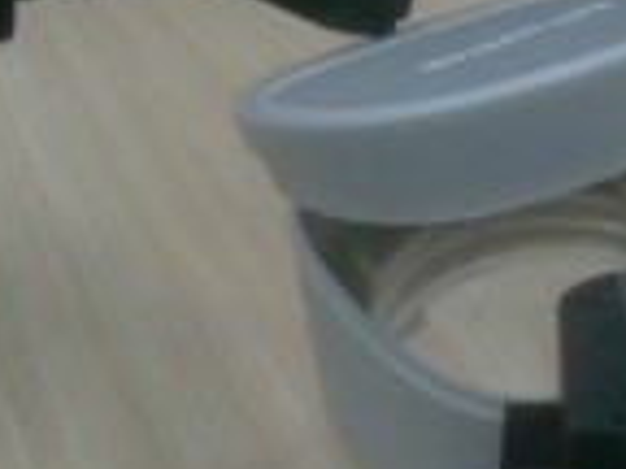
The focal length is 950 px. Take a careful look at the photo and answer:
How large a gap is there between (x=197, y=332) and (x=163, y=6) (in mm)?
235

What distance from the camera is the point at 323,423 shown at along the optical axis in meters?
0.252

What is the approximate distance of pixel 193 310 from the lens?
11.73 inches

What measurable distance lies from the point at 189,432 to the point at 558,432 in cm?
18.9

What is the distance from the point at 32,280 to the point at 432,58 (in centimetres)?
19.6

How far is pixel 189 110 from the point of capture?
1.301 ft

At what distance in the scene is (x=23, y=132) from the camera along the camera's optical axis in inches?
15.70

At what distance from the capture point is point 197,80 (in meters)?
0.415

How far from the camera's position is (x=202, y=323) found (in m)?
0.292

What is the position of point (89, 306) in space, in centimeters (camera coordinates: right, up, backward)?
(-6.4, -2.2, -30.7)

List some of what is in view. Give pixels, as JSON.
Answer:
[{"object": "container", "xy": [393, 362]}]

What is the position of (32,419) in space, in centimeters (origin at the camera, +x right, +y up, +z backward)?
(-7.1, -4.9, -27.3)

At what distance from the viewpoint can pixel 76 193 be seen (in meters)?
0.360

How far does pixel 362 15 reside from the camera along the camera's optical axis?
0.166m
